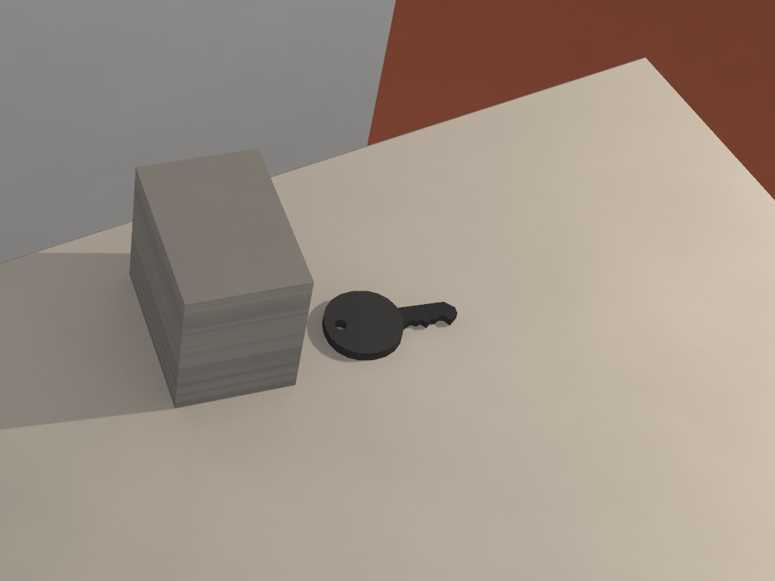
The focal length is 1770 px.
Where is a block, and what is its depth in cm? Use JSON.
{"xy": [218, 277], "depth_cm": 51.2}
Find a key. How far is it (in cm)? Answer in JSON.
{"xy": [375, 323], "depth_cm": 57.0}
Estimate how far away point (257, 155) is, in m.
0.55
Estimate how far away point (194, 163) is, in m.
0.54
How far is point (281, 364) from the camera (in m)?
0.54
